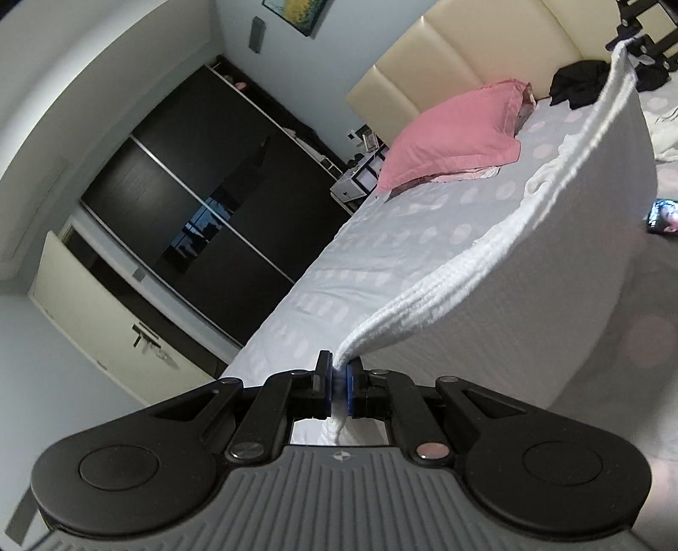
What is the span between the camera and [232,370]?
130.6 centimetres

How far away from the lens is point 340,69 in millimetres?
1475

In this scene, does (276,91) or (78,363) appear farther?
(276,91)

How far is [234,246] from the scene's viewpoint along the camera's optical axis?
7.082 ft

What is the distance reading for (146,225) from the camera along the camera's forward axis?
1.946 meters

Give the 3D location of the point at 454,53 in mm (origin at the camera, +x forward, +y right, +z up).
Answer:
(876, 416, 853)

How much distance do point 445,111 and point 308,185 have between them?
58.89 inches

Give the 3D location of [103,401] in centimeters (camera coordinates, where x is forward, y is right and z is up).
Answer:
(157.0, -160.9, -78.5)

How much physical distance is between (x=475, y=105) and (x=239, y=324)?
2011mm

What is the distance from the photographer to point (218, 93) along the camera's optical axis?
2.014m

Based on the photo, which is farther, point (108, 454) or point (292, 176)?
point (292, 176)

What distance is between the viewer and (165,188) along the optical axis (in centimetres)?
196.4

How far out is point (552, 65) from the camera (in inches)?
25.21

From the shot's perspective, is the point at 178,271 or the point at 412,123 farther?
the point at 178,271

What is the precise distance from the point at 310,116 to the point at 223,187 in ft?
2.760

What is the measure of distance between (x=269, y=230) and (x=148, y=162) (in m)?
1.092

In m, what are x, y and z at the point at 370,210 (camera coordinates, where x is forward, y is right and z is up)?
(1.367, 0.131, 0.327)

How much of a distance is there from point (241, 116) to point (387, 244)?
1859 mm

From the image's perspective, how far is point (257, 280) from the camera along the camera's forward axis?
222.1 cm

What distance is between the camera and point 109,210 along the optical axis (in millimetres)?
1839

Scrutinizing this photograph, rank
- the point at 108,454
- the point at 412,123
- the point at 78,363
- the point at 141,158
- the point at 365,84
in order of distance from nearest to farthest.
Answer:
1. the point at 108,454
2. the point at 412,123
3. the point at 365,84
4. the point at 78,363
5. the point at 141,158

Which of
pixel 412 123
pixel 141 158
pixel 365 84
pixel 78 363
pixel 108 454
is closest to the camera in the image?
pixel 108 454

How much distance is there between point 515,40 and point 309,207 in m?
1.817
